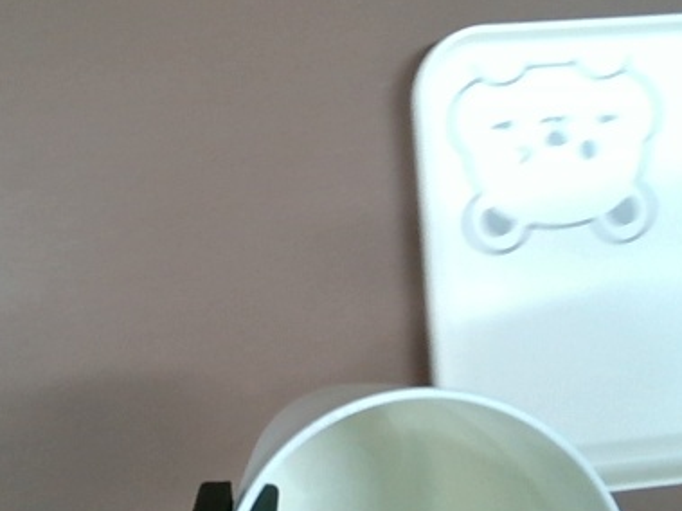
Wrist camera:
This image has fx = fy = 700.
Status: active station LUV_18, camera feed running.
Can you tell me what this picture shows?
A white cup held at the bottom of the view by a dark gripper, next to a white tray with an upside-down animal face on it, over a plain brownish surface.
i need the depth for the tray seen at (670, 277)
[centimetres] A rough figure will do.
35 cm.
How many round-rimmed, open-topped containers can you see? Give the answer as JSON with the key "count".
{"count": 1}
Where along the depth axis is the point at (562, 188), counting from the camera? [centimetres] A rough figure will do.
34 cm.
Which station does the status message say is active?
The active station is LUV_18.
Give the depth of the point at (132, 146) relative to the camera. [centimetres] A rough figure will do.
31 cm.
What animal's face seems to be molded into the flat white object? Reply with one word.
Bear
